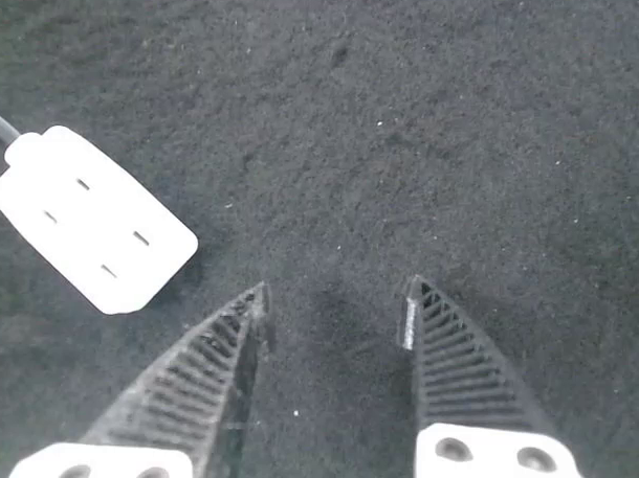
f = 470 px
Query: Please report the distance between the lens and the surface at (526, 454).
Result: about 7.7 centimeters
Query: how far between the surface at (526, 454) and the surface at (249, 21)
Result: about 13.6 centimeters
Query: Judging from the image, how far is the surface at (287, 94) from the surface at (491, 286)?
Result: about 8.7 centimeters
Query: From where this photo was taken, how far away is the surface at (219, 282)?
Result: about 14.4 centimeters
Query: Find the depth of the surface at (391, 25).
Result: about 15.1 centimeters
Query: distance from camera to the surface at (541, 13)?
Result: about 15.5 centimeters
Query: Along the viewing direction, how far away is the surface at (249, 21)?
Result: about 14.8 centimeters
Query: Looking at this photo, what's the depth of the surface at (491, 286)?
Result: about 14.9 centimeters
